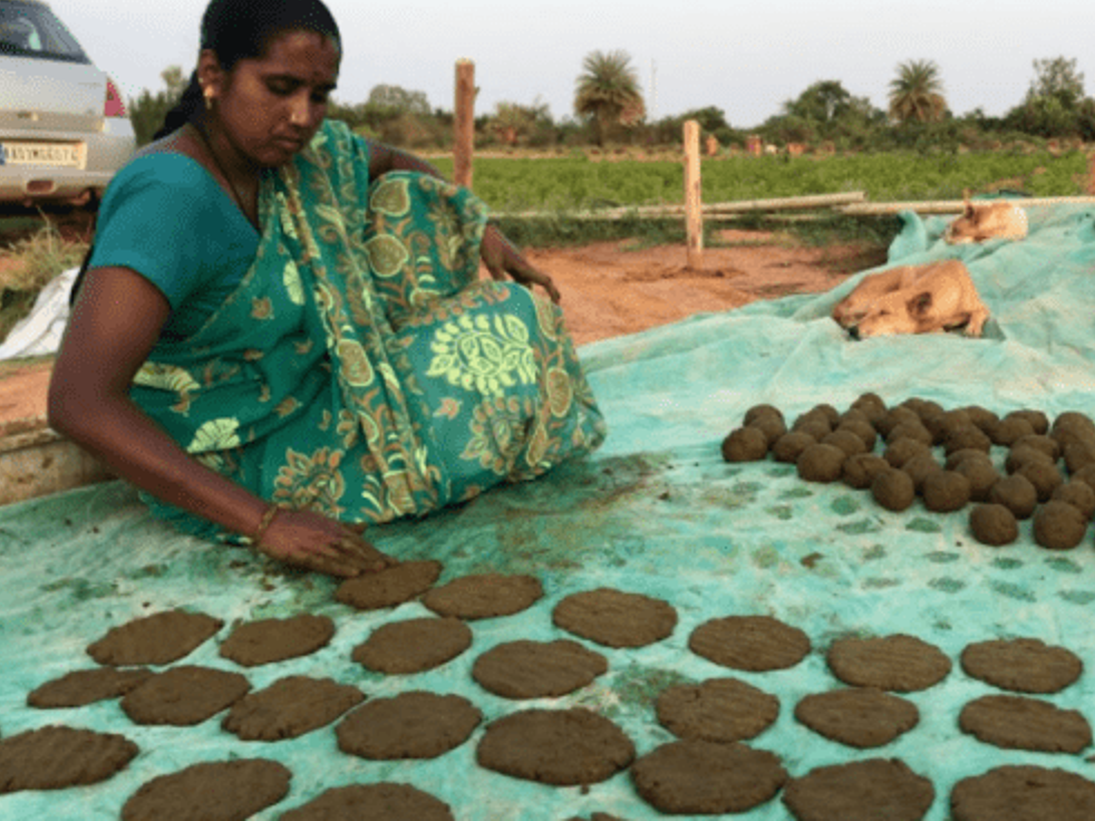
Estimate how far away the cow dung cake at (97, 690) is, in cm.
200.4
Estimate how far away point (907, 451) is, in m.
3.08
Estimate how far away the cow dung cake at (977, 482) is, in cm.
286.7
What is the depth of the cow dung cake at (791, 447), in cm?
320.1
